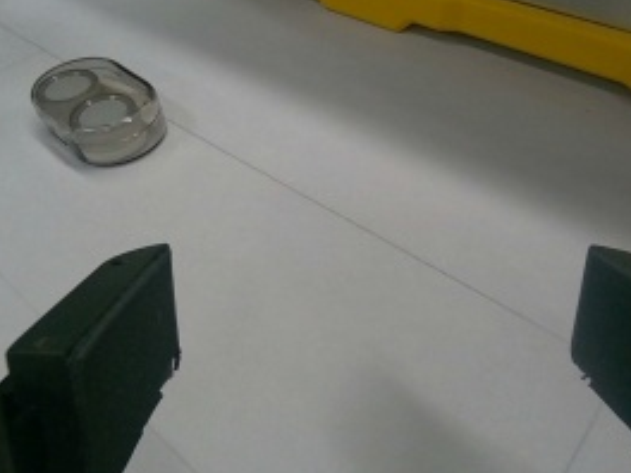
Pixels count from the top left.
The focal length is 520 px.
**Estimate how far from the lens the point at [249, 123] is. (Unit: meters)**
approximately 0.230 meters

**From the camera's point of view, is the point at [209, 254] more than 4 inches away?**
yes

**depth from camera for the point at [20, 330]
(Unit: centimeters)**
approximately 16.7 centimeters

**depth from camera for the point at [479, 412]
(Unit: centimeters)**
approximately 13.9 centimeters

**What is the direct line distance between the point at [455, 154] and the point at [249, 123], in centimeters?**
approximately 8.9 centimeters

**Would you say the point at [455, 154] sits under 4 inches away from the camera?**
no

